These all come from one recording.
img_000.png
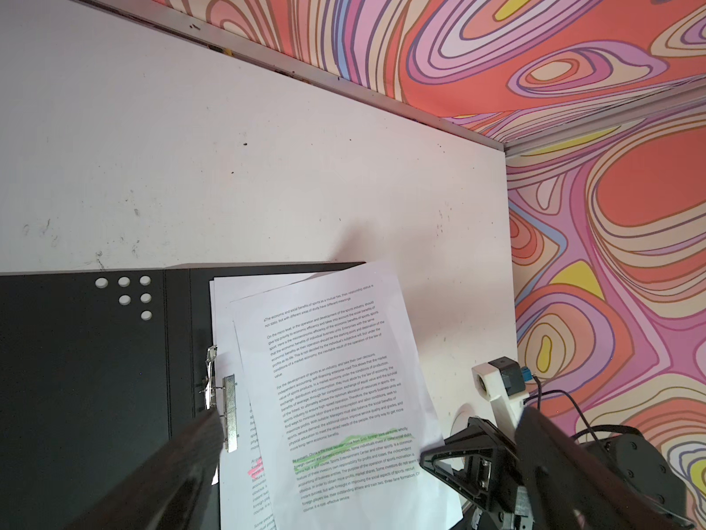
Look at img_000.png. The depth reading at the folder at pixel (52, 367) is 24 centimeters.
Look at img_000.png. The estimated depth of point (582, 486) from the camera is 7 centimeters.
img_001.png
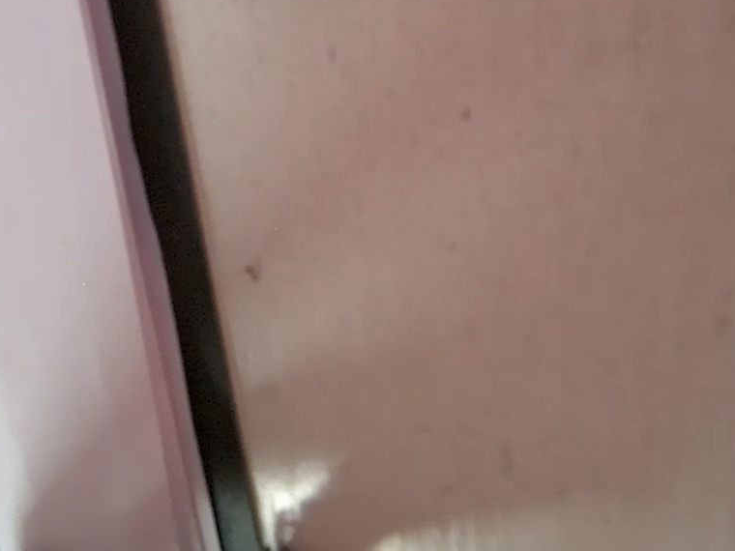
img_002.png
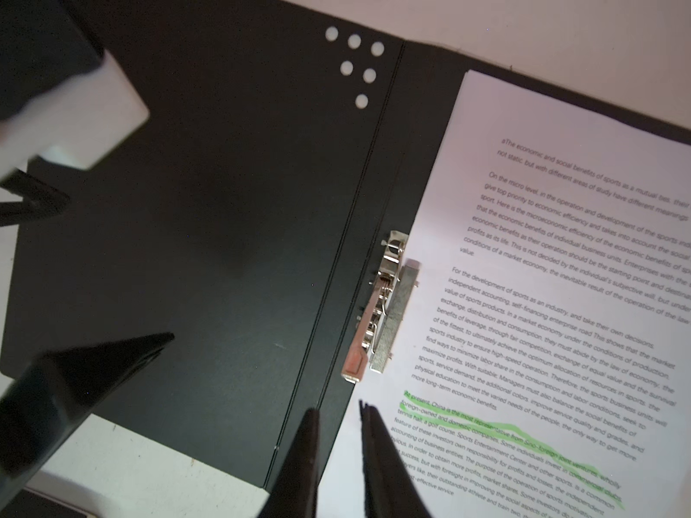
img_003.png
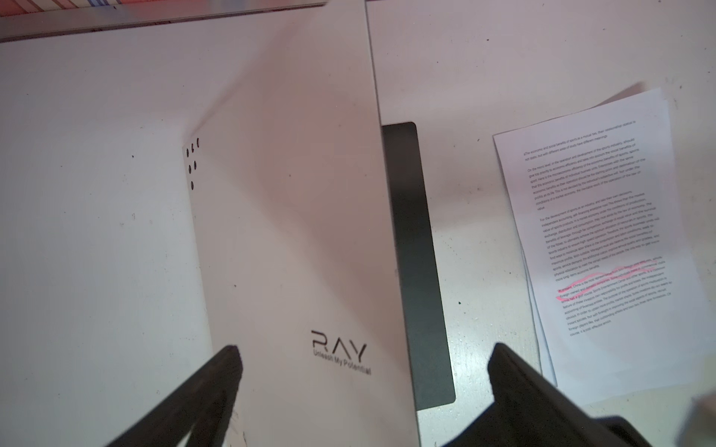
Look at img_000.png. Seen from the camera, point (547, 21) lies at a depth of 38 centimeters.
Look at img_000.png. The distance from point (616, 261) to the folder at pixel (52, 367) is 92 centimeters.
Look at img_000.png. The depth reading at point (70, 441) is 25 centimeters.
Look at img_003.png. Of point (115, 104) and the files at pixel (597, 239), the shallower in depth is point (115, 104).
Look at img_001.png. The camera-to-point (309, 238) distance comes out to 8 centimeters.
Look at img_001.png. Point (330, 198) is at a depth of 8 centimeters.
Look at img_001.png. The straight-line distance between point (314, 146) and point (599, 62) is 3 centimeters.
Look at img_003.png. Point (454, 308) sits 29 centimeters from the camera.
